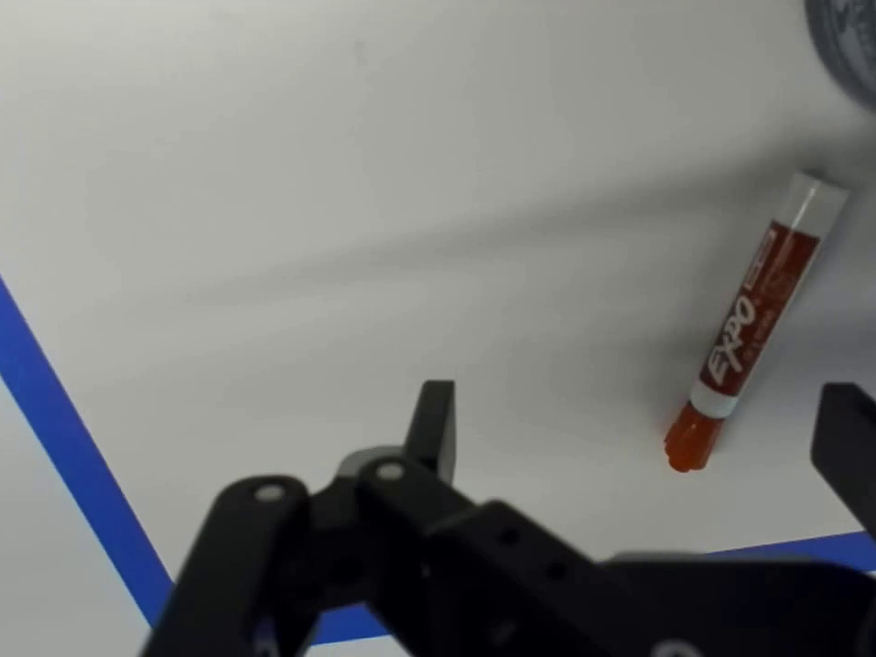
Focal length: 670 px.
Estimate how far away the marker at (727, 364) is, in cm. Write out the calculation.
Actual size ≈ 12.0 cm
Endpoints: (674, 467), (824, 181)
Size in the image = sqrt((824 - 674)^2 + (467 - 181)^2) = 323 px
Depth = focal length * actual size / size in the image = 670 * 12.0 / 323 = 24.9 cm
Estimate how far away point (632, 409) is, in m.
0.270
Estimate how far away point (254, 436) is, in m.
0.285
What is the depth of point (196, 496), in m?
0.301
